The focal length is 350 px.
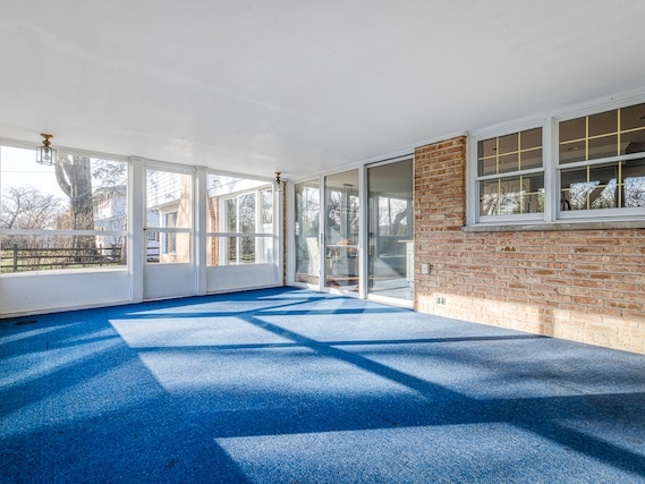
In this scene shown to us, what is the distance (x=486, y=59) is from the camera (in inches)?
113

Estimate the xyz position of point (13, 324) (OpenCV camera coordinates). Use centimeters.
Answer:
(-390, 104, 440)

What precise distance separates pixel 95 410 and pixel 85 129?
3.78m

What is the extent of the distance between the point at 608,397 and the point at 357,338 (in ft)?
6.95

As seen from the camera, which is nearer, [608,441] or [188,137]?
[608,441]

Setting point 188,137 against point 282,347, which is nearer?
point 282,347

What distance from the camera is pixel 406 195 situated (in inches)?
225

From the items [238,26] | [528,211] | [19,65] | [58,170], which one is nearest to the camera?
[238,26]

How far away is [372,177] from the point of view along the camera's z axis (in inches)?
247

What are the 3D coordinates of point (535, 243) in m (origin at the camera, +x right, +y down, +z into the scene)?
(2.46, 0.01, 4.11)

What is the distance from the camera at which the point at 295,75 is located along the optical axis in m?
3.10

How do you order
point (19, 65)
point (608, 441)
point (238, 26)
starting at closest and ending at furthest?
point (608, 441)
point (238, 26)
point (19, 65)

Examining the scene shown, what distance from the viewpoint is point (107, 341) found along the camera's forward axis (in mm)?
3698

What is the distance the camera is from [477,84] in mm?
3328

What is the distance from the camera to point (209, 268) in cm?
695

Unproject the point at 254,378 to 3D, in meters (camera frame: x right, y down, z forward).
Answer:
(-0.54, 1.07, 2.77)

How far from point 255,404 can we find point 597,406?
226cm

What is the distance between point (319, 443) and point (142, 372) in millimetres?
1751

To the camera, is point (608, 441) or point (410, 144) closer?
point (608, 441)

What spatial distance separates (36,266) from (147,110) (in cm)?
313

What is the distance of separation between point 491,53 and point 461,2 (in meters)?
0.74

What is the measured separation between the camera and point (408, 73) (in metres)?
3.09

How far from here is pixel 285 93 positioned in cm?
347
